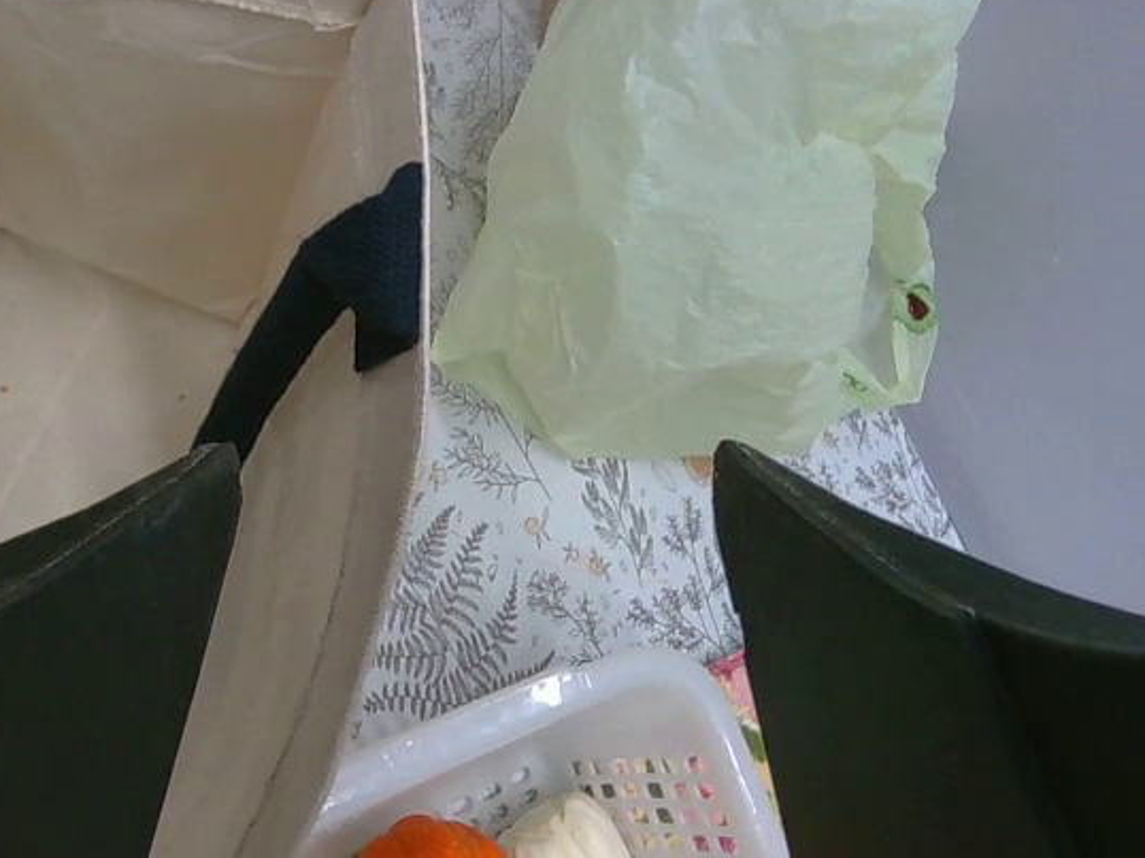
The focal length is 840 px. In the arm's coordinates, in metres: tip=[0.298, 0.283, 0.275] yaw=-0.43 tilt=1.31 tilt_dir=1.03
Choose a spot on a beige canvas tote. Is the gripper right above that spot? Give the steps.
Beige canvas tote: pixel (94, 90)
Spot straight below the gripper: (244, 617)
Gap right in the image ≈ -0.082 m
Gap up in the image ≈ 0.112 m
Image right, in the arm's axes = (cos(yaw), sin(yaw)) = (cos(-0.43), sin(-0.43)) = (0.909, -0.417)
Image up, in the arm's axes = (-sin(yaw), cos(yaw)) = (0.417, 0.909)
Move = gap right × image right + gap up × image up = -0.082 × (0.909, -0.417) + 0.112 × (0.417, 0.909) = (-0.028, 0.136) m
Target = tip + move = (0.298, 0.283) + (-0.028, 0.136) = (0.270, 0.419) m
Length of the move = √((-0.028)² + 0.136²) = 0.139 m
Lined up (within 0.02 m)? 0.139 ≥ 0.02, so no
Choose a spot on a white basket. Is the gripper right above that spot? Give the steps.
White basket: pixel (639, 731)
Spot straight below the gripper: (244, 617)
Gap right in the image ≈ 0.155 m
Gap up in the image ≈ -0.045 m
Image right, in the arm's axes = (cos(yaw), sin(yaw)) = (cos(-0.43), sin(-0.43)) = (0.909, -0.417)
Image up, in the arm's axes = (-sin(yaw), cos(yaw)) = (0.417, 0.909)
Move = gap right × image right + gap up × image up = 0.155 × (0.909, -0.417) + (-0.045) × (0.417, 0.909) = (0.122, -0.106) m
Target = tip + move = (0.298, 0.283) + (0.122, -0.106) = (0.420, 0.177) m
Length of the move = √(0.122² + (-0.106)²) = 0.162 m
Lined up (within 0.02 m)? 0.162 ≥ 0.02, so no
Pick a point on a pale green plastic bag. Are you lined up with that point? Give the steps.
Pale green plastic bag: pixel (701, 271)
Spot straight below the gripper: (244, 617)
Gap right in the image ≈ 0.127 m
Gap up in the image ≈ 0.113 m
Image right, in the arm's axes = (cos(yaw), sin(yaw)) = (cos(-0.43), sin(-0.43)) = (0.909, -0.417)
Image up, in the arm's axes = (-sin(yaw), cos(yaw)) = (0.417, 0.909)
Move = gap right × image right + gap up × image up = 0.127 × (0.909, -0.417) + 0.113 × (0.417, 0.909) = (0.163, 0.050) m
Target = tip + move = (0.298, 0.283) + (0.163, 0.050) = (0.461, 0.333) m
Length of the move = √(0.163² + 0.050²) = 0.170 m
Lined up (within 0.02 m)? 0.170 ≥ 0.02, so no
